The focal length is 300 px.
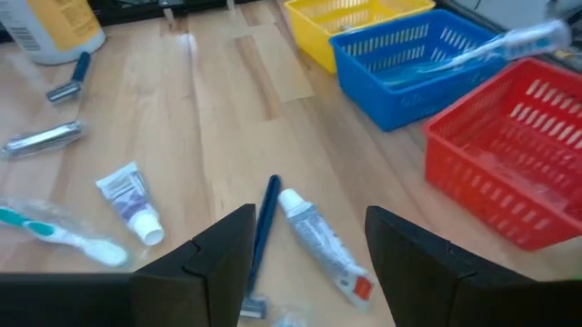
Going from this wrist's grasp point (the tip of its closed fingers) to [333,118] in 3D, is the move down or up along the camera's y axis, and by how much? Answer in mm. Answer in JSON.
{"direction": "up", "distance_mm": 68}

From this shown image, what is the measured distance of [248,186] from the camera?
25.7 centimetres

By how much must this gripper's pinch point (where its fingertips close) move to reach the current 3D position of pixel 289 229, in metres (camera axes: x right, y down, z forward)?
(-0.010, 0.030, 0.118)

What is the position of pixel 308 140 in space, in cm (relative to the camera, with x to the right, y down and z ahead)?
(1.9, -2.5, 29.1)

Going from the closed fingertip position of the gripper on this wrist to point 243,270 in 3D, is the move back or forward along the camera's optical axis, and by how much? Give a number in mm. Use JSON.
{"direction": "back", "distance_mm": 21}

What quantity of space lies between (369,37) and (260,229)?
0.789 feet

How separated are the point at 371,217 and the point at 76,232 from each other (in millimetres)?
235

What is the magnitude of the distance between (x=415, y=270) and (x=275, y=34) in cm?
43.4

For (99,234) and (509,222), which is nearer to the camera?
(509,222)

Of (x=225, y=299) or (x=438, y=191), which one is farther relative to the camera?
(x=438, y=191)

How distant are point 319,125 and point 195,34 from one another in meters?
0.289

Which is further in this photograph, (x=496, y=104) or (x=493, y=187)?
(x=496, y=104)

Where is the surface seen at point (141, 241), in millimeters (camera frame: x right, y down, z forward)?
(-114, 58, 228)

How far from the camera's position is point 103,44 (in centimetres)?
45.4

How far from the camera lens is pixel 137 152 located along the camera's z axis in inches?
11.56

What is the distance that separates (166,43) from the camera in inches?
17.53

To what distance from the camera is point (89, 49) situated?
16.84 inches

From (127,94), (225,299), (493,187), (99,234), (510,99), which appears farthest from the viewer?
(127,94)

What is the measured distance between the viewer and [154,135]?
308mm

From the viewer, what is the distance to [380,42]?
331 millimetres

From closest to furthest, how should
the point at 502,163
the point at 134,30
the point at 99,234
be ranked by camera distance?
the point at 99,234
the point at 502,163
the point at 134,30

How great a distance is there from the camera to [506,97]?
0.912ft

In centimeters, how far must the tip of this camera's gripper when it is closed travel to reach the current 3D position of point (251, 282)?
11.5

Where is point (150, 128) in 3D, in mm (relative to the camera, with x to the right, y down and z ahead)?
(-148, -40, 316)

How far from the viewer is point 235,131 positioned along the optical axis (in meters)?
0.305

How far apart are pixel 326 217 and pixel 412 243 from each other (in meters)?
0.160

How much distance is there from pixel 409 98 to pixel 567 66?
209mm
